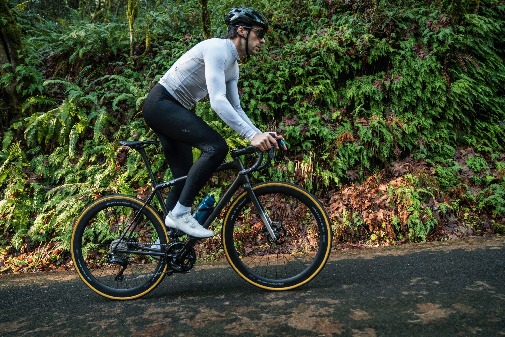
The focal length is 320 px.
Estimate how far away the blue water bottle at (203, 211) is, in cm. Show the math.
Opposite edges: (212, 196), (196, 220)
True size ~ 25.4 cm
Apparent size = sqrt((212 - 196)**2 + (220 - 196)**2) = 29 px
Depth = focal length * true size / apparent size = 320 * 25.4 / 29 = 280.3 cm
